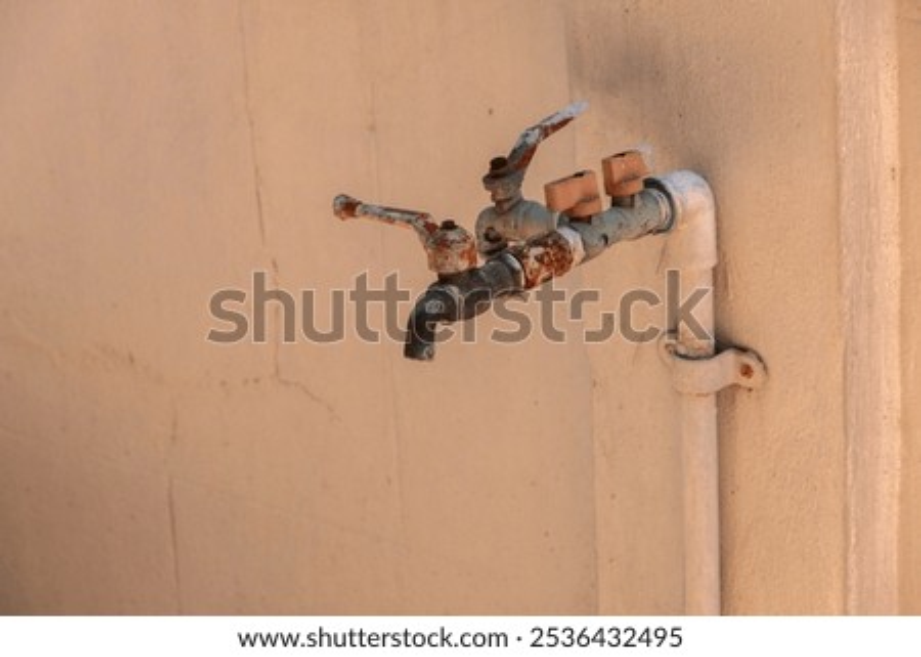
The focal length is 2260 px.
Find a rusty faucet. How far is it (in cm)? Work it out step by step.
Position in the image: (522, 230)
Edge pixels: (412, 312), (666, 177)
Size in pixels = √((666 - 412)² + (312 - 177)²) = 288 px
True size ≈ 17.2 cm
Distance from the camera = focal length × true size / size in pixels = 2260 × 17.2 / 288 = 135.0 cm
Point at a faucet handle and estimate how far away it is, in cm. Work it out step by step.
Position in the image: (430, 234)
Edge pixels: (336, 197), (475, 258)
Size in pixels = √((475 - 336)² + (258 - 197)²) = 152 px
True size ≈ 8.9 cm
Distance from the camera = focal length × true size / size in pixels = 2260 × 8.9 / 152 = 132.3 cm
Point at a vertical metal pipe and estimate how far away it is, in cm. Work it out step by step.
Position in the image: (698, 406)
Edge pixels: (690, 172), (707, 610)
Size in pixels = √((707 - 690)² + (610 - 172)²) = 438 px
True size ≈ 28.0 cm
Distance from the camera = focal length × true size / size in pixels = 2260 × 28.0 / 438 = 144.5 cm
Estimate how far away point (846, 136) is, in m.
1.36
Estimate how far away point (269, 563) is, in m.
1.92
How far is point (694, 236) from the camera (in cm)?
141.1
